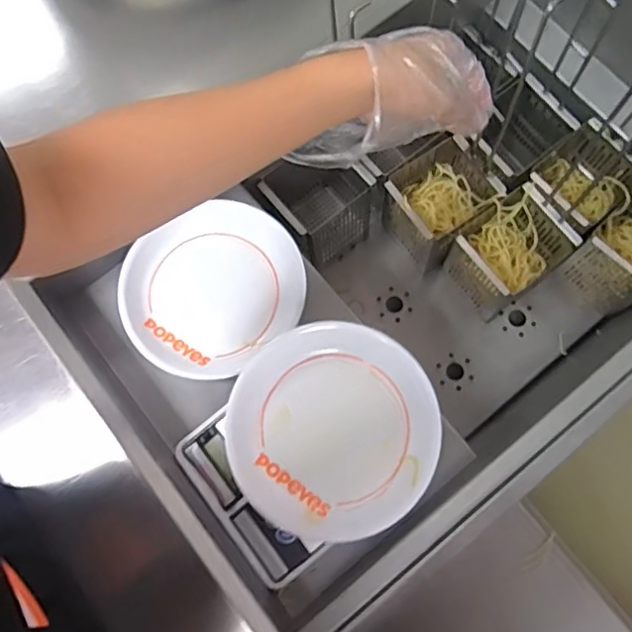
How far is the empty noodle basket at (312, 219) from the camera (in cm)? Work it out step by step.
Opposite edges: (278, 162), (353, 248)
Physical span ≈ 13.8 cm
Span in pixels = √((353 − 278)² + (248 − 162)²) = 114 px
Focal length ≈ 580 px
Depth = focal length × physical span / span in pixels = 580 × 13.8 / 114 = 70.2 cm
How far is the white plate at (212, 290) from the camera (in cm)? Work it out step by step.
Opposite edges: (117, 290), (306, 290)
Physical span ≈ 18.3 cm
Span in pixels = 306 − 117 = 189 px
Depth = focal length × physical span / span in pixels = 580 × 18.3 / 189 = 56.2 cm
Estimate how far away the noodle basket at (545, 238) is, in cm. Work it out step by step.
Opposite edges: (458, 287), (552, 209)
Physical span ≈ 14.2 cm
Span in pixels = √((552 − 458)² + (287 − 209)²) = 122 px
Depth = focal length × physical span / span in pixels = 580 × 14.2 / 122 = 67.5 cm
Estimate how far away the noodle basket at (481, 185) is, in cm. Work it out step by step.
Opposite edges: (477, 157), (396, 238)
Physical span ≈ 13.6 cm
Span in pixels = √((477 − 396)² + (238 − 157)²) = 115 px
Depth = focal length × physical span / span in pixels = 580 × 13.6 / 115 = 68.6 cm
